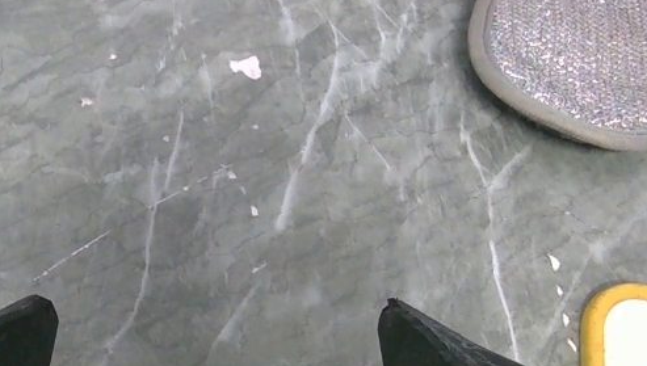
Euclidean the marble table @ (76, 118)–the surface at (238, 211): 6.9 centimetres
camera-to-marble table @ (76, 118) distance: 20.0 centimetres
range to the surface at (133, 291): 17.6 centimetres
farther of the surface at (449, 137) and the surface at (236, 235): the surface at (449, 137)
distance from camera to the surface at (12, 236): 17.5 centimetres
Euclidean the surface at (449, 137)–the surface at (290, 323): 10.0 centimetres
